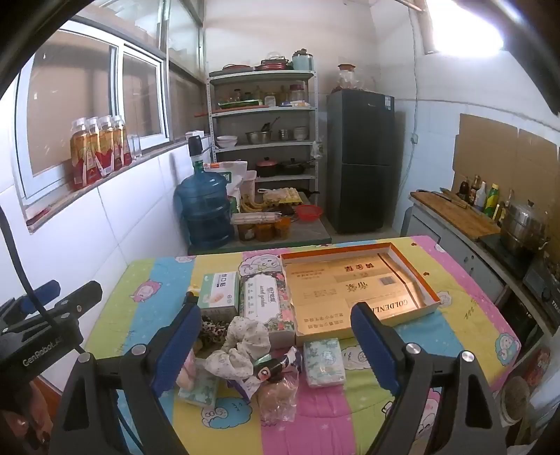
(1) Give me the range from the camera to the surface at (437, 197).
Solution: approximately 1.093 meters
(2) Give me the range from the camera to the surface at (205, 108).
Solution: approximately 1.875 meters
(3) Give me the range from the camera to the surface at (380, 297).
Solution: approximately 0.391 meters
(4) Give me the range from the camera to the surface at (146, 285).
Solution: approximately 0.468 meters
(5) Give me the range from the camera to the surface at (428, 281).
Solution: approximately 0.419 meters
(6) Give me the range from the camera to the surface at (346, 152).
Solution: approximately 1.775 meters
(7) How distant is the surface at (346, 152) from the surface at (146, 285)?
Solution: approximately 1.881 meters
